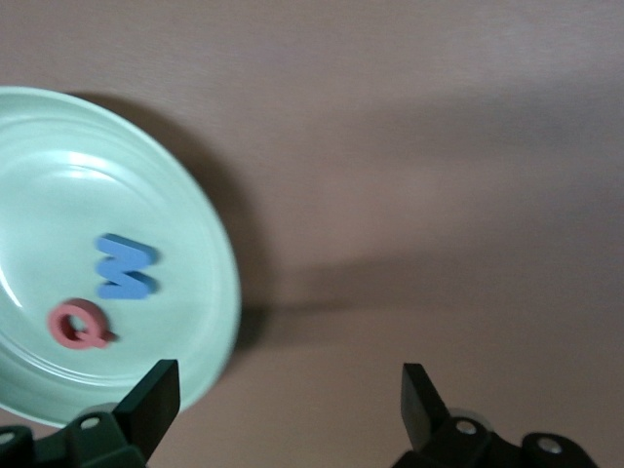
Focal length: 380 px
[request] What is the projected distance from the fingertips to the blue letter along the approach direction (cm)?
[reply] approx. 5.2 cm
[request] Robot, is the mint green plate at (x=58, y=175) under 10 cm from your finger tips? Return a boolean.
[reply] false
[request] how far left right up down to get on the blue letter
Measure in cm.
[reply] 9.7 cm to the left / 4.2 cm up
